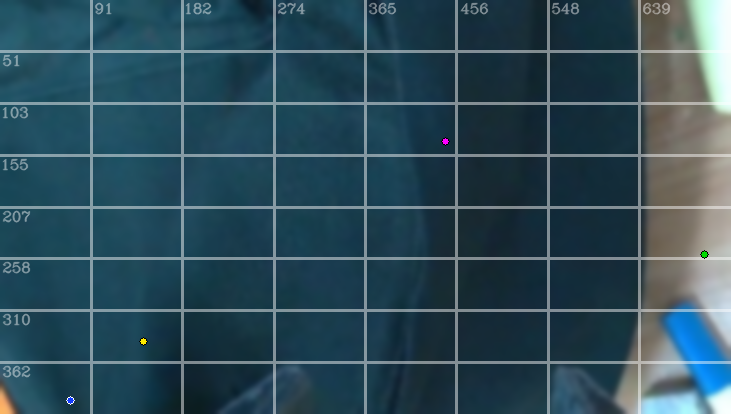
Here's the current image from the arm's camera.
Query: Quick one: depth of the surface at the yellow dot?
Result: 25.0 cm.
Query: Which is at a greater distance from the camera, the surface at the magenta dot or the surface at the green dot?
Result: The surface at the green dot.
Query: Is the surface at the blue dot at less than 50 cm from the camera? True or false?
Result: True.
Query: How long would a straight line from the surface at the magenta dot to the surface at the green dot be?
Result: 11.8 cm.
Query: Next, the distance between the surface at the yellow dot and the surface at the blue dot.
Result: 7.7 cm.
